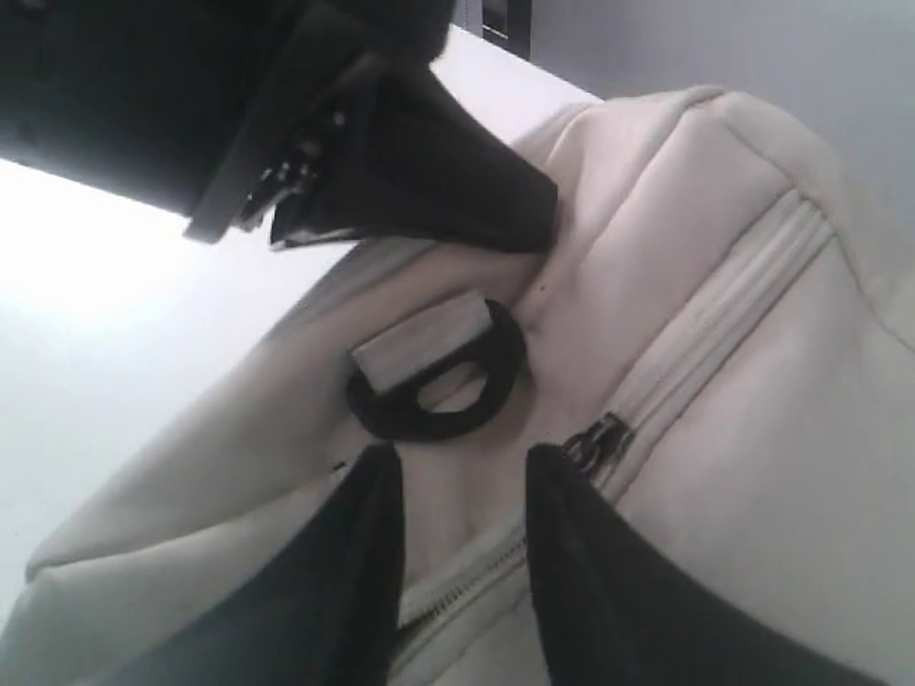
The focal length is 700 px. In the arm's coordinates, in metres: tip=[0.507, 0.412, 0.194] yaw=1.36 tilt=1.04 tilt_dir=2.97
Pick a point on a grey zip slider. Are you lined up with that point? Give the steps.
Grey zip slider: pixel (599, 445)
Going straight down, the gripper lands at: (462, 596)
Gap right in the image ≈ 0.033 m
Gap up in the image ≈ 0.032 m
Image right, in the arm's axes = (cos(yaw), sin(yaw)) = (cos(1.36), sin(1.36)) = (0.209, 0.978)
Image up, in the arm's axes = (-sin(yaw), cos(yaw)) = (-0.978, 0.209)
Move = gap right * image right + gap up * image up = 0.033 * (0.209, 0.978) + 0.032 * (-0.978, 0.209) = (-0.024, 0.039) m
New position = tip + move = (0.507, 0.412) + (-0.024, 0.039) = (0.483, 0.451) m
Distance to move = sqrt((-0.024)^2 + 0.039^2) = 0.046 m
Lined up (within 0.02 m)? 0.046 >= 0.02, so no
